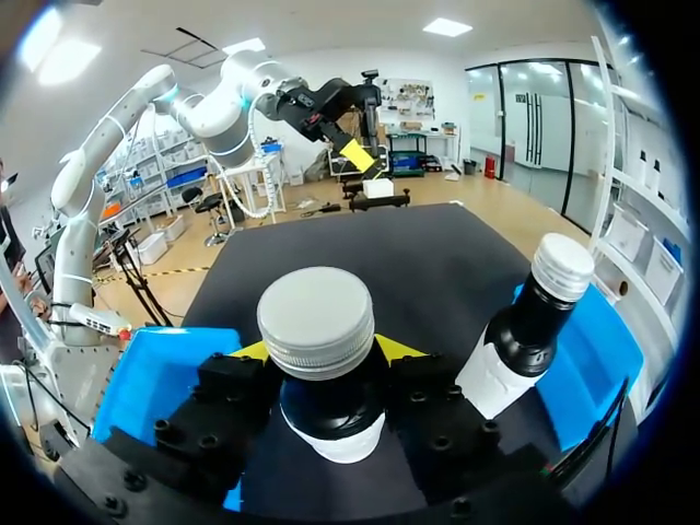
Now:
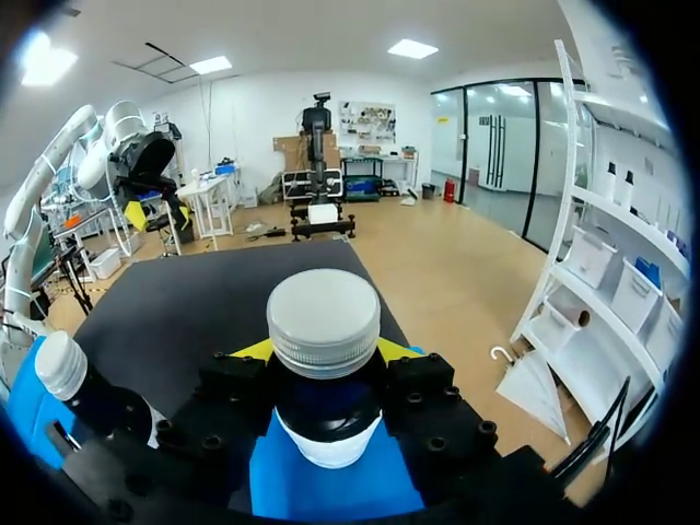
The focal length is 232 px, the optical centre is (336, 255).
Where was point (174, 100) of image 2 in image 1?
[206, 84]
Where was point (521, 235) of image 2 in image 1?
[560, 212]
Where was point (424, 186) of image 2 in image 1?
[466, 162]
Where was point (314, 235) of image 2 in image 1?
[371, 209]
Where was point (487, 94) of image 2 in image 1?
[519, 71]
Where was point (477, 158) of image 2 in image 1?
[515, 134]
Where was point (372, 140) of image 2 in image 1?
[412, 116]
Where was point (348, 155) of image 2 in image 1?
[391, 132]
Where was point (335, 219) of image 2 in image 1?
[391, 193]
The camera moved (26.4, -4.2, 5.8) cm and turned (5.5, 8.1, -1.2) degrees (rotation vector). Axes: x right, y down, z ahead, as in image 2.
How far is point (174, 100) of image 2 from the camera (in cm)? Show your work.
Same point in image 1: (206, 84)
Lens distortion: too large to triangulate
Estimated depth ≈ 271.0 cm
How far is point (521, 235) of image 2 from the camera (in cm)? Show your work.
Same point in image 1: (560, 212)
Lens distortion: too large to triangulate
Estimated depth ≈ 252.4 cm
